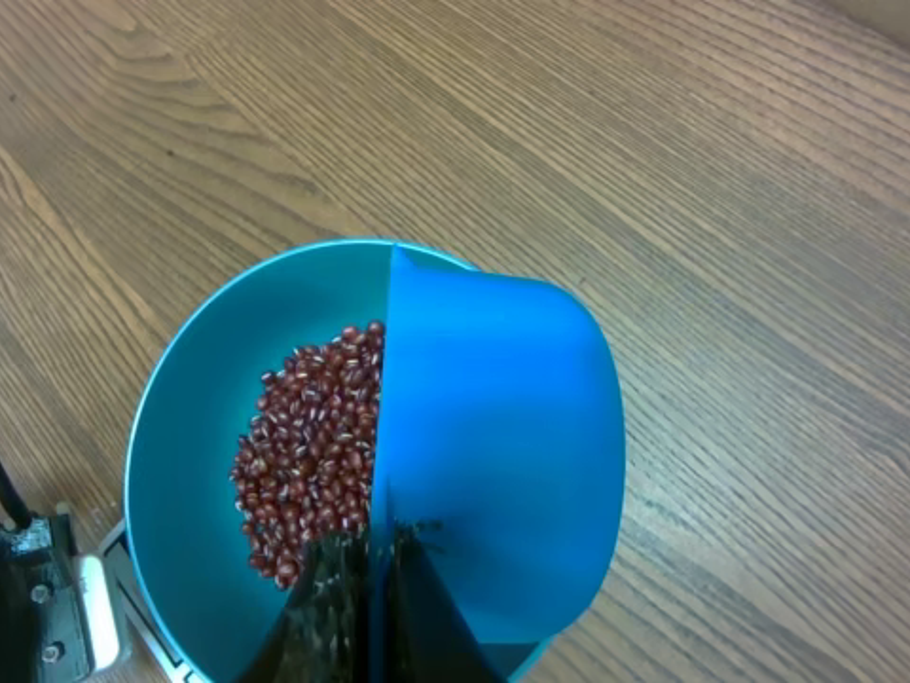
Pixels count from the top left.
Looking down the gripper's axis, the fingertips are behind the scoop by 1.2 cm.
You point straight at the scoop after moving 1.8 cm to the right and 1.4 cm up.
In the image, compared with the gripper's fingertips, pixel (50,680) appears lower.
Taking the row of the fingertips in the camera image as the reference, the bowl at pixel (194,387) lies above it.
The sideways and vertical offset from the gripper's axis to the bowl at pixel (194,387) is 7.9 cm to the left and 5.1 cm down.
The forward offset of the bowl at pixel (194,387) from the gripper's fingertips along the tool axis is 14.7 cm.
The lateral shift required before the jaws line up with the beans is 3.0 cm to the left.
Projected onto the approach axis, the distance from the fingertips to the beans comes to 14.2 cm.
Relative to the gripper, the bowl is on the left.
